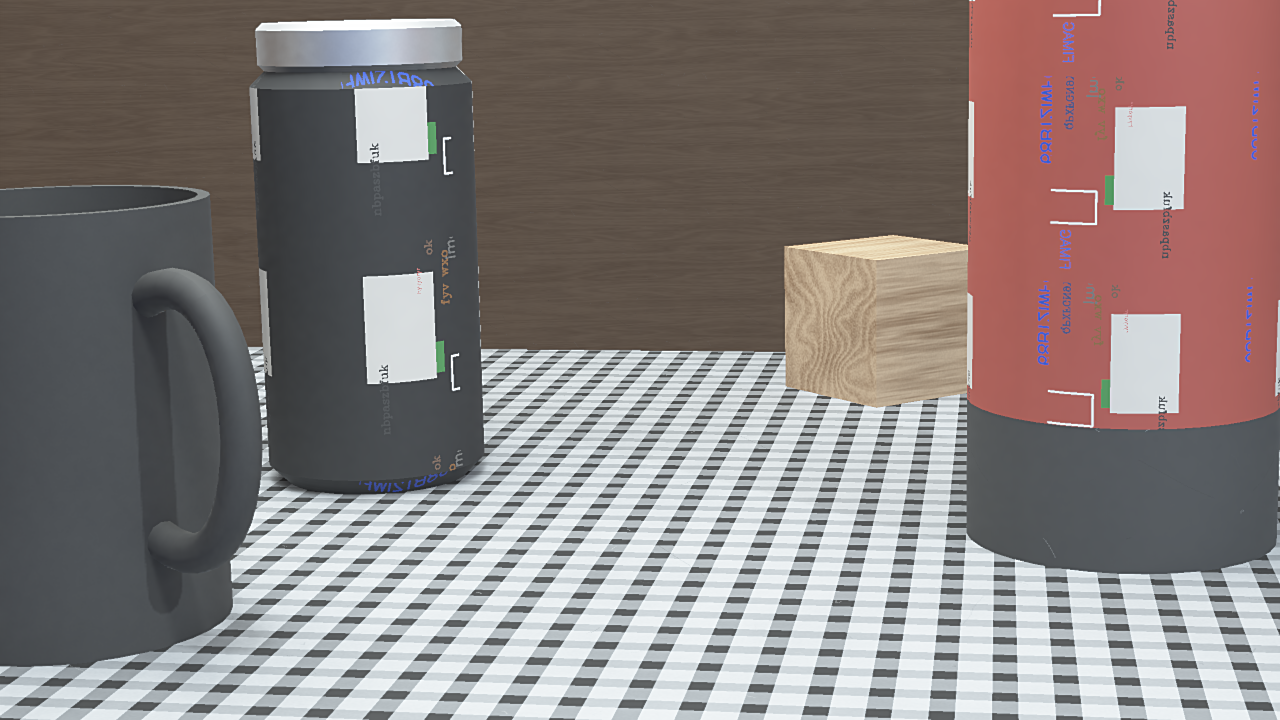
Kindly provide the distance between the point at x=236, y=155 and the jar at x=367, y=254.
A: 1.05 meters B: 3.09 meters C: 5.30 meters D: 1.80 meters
B
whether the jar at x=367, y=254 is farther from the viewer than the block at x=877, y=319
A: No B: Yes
A
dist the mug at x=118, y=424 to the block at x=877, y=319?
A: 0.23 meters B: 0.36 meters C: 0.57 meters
B
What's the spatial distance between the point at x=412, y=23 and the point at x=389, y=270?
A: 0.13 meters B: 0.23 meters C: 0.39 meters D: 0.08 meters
D
